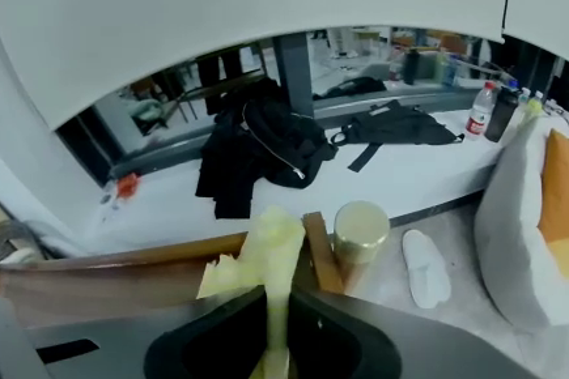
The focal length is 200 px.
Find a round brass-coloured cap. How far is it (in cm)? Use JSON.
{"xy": [359, 230], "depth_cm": 8.1}
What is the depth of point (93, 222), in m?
0.64
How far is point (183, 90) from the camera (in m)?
1.36
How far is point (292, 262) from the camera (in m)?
0.11
